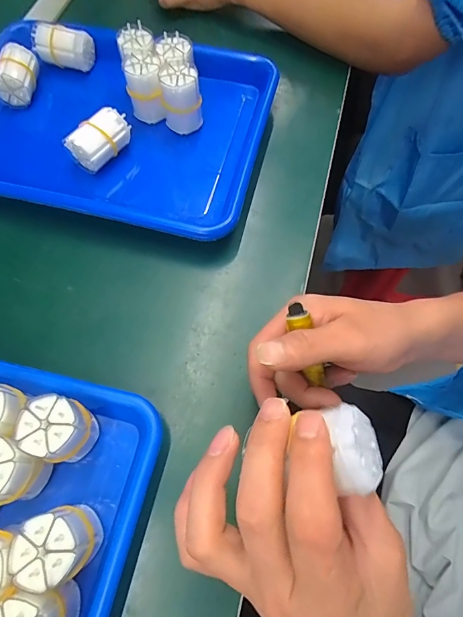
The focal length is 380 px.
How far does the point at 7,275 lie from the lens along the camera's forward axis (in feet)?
1.174

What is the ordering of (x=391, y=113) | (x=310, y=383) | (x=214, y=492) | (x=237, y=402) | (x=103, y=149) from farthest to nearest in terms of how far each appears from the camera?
1. (x=391, y=113)
2. (x=103, y=149)
3. (x=237, y=402)
4. (x=310, y=383)
5. (x=214, y=492)

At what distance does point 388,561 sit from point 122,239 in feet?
1.065

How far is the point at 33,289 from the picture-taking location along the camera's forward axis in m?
0.351

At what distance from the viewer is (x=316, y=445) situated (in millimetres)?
161

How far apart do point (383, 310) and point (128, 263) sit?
0.762 ft

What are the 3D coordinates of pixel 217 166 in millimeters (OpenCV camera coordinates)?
(-15, -149, 401)

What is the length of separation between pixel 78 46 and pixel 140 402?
411 millimetres

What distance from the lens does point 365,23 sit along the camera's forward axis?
0.428 m

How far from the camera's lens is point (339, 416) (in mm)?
175

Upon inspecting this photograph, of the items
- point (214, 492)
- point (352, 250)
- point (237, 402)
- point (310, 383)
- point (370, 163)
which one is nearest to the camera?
point (214, 492)

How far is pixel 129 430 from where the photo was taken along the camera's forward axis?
30.1cm

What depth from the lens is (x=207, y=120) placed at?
16.69 inches

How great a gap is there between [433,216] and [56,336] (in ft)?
2.140

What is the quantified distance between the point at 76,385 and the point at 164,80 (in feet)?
0.976

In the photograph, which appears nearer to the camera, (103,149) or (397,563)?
(397,563)

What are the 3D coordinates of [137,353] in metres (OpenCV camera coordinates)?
(-0.083, 0.039, 0.334)

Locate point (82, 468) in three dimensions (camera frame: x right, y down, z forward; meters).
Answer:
(-0.115, 0.123, 0.292)

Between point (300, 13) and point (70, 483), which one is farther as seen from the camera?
point (300, 13)

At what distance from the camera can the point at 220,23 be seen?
0.520m

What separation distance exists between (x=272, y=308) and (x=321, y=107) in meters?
0.277

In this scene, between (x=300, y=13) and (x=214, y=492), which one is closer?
(x=214, y=492)

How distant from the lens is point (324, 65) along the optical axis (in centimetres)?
48.2
